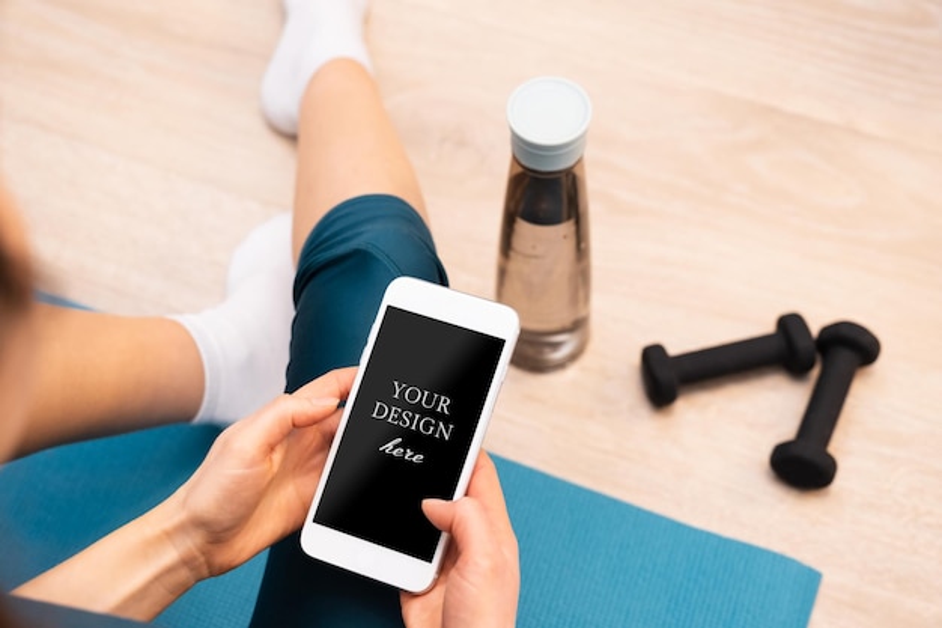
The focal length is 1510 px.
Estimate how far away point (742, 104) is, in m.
1.524
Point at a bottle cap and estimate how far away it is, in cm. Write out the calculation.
Position in the image: (548, 122)
Edges: (545, 170), (553, 77)
Size in the image = sqrt((553 - 545)^2 + (170 - 77)^2) = 93 px
Actual size: about 7.5 cm
Depth = focal length * actual size / size in the image = 1510 * 7.5 / 93 = 121.8 cm
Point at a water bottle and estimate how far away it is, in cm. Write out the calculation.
Position in the image: (548, 225)
Edges: (545, 369), (548, 77)
Size in the image = sqrt((548 - 545)^2 + (369 - 77)^2) = 292 px
Actual size: about 25.0 cm
Depth = focal length * actual size / size in the image = 1510 * 25.0 / 292 = 129.3 cm
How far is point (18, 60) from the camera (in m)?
1.615
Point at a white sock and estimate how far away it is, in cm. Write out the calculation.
Position in the image: (247, 327)
Edges: (223, 423), (277, 216)
Size in the image = sqrt((277 - 223)^2 + (423 - 216)^2) = 214 px
Actual size: about 20.6 cm
Depth = focal length * actual size / size in the image = 1510 * 20.6 / 214 = 145.4 cm
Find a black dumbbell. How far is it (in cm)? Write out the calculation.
Position in the image: (727, 359)
Edges: (644, 378), (813, 339)
Size in the image = sqrt((813 - 644)^2 + (378 - 339)^2) = 173 px
Actual size: about 15.8 cm
Depth = focal length * actual size / size in the image = 1510 * 15.8 / 173 = 137.9 cm
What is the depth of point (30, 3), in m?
1.643
